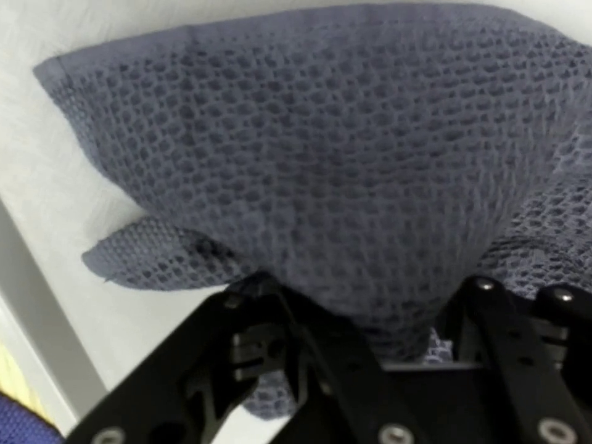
which one closer to camera, the spot at pixel (275,69) or the spot at pixel (24,143)?
the spot at pixel (275,69)

Tell me which of the spot at pixel (522,20) and the spot at pixel (258,189) sits nearer to the lens.
the spot at pixel (258,189)

Guess how far the spot at pixel (338,251) is from the lens. (in m)
0.111 meters

Is it more than 0.18 meters from the camera to the spot at pixel (376,407)? True or false?
false

Tell me how far it is between the spot at pixel (522,20) and the spot at pixel (258,189). (in m)
0.101 meters

So how far away from us is the spot at pixel (10,301) in this picture in m?
0.176 meters

